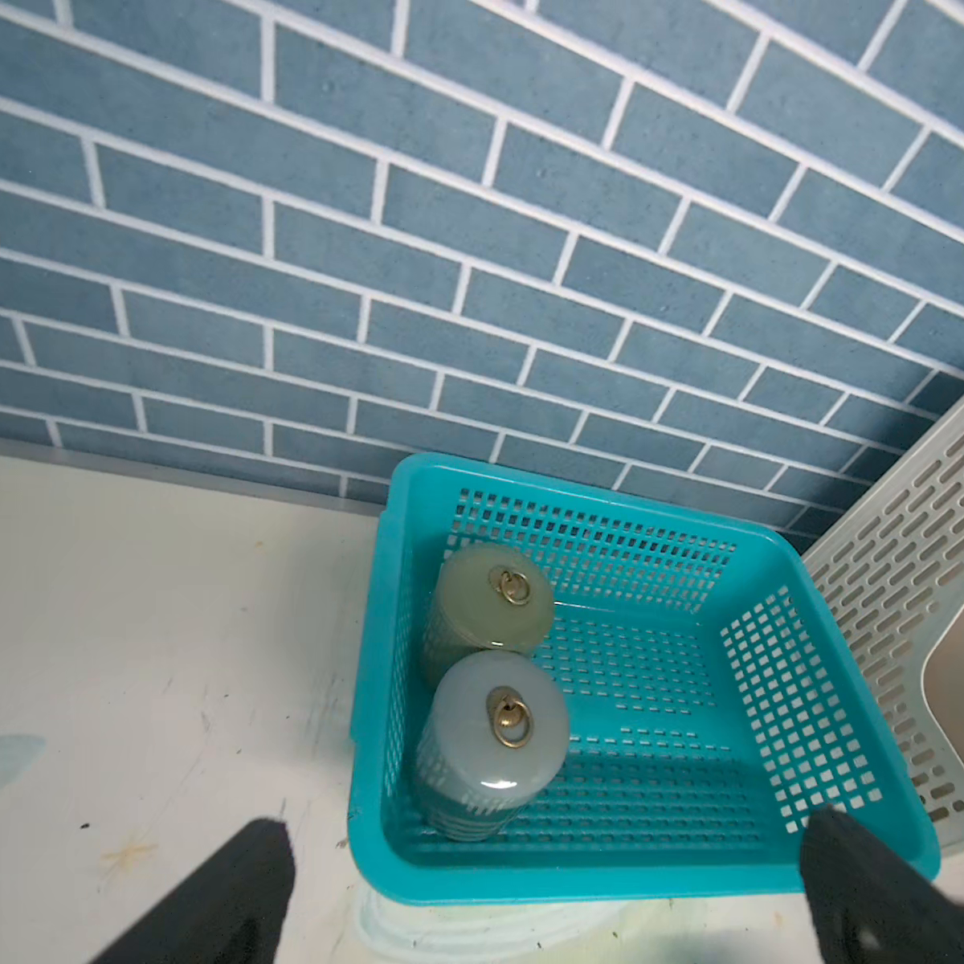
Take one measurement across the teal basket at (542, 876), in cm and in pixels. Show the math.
Actual span ≈ 25.8 cm
Edge pixels: (636, 498), (645, 897)
Apparent span = sqrt((645 - 636)^2 + (897 - 498)^2) = 399 px
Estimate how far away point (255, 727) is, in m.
0.340
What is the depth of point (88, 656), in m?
0.334
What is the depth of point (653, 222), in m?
0.361
